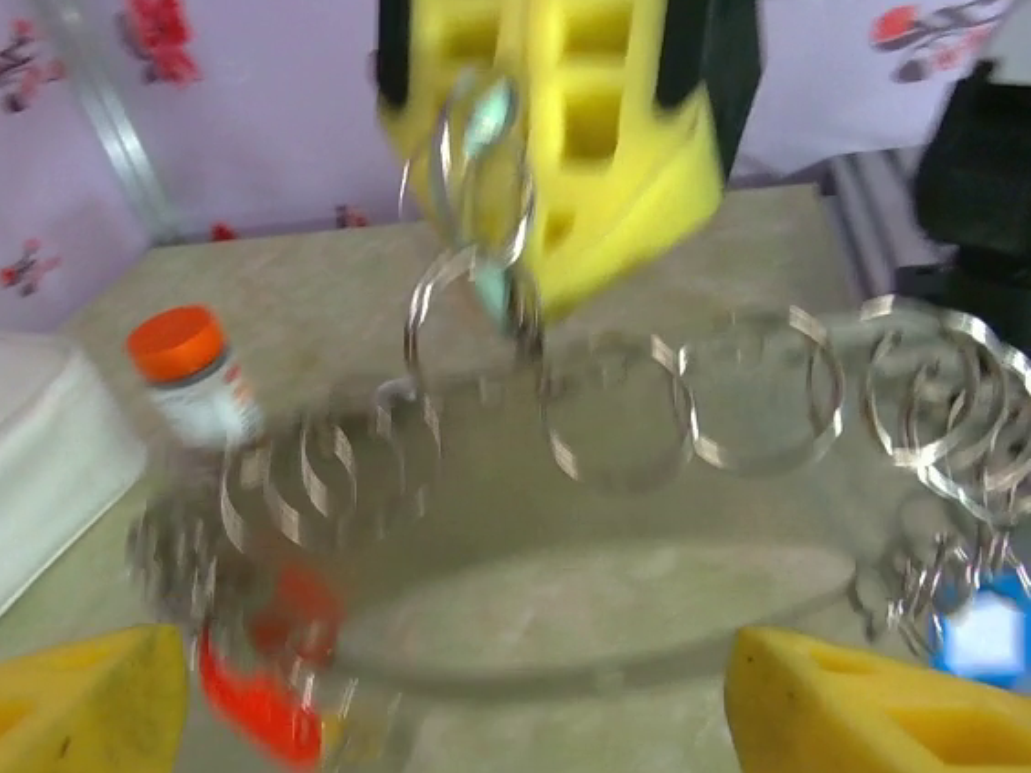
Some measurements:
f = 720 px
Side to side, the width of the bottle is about 2 in.
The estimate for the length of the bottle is 3 in.
